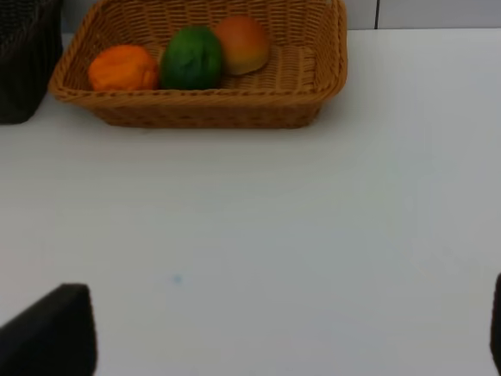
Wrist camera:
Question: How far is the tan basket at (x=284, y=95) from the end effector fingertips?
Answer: 0.374 meters.

